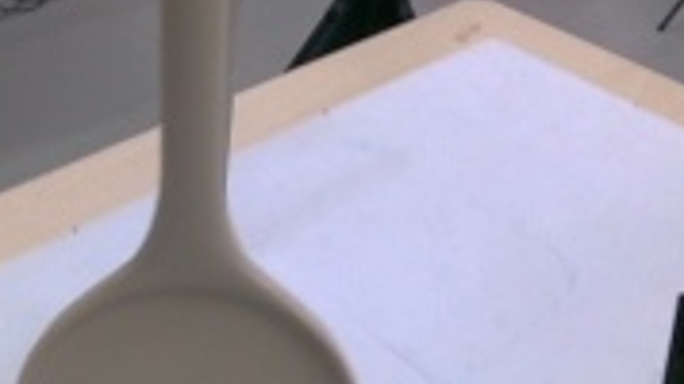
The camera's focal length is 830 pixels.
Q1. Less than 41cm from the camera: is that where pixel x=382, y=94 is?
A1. No

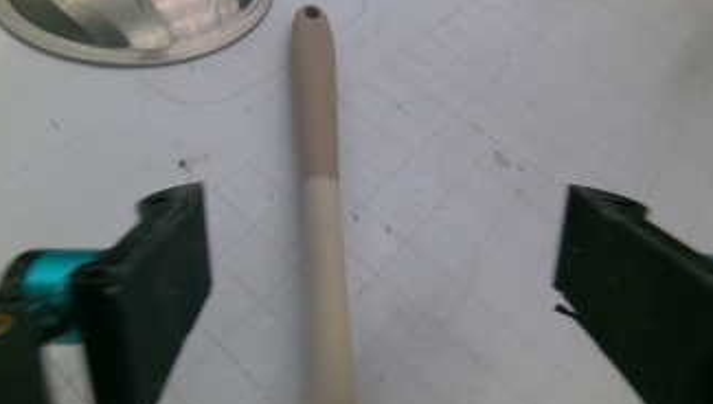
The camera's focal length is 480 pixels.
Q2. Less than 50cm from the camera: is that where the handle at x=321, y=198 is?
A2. Yes

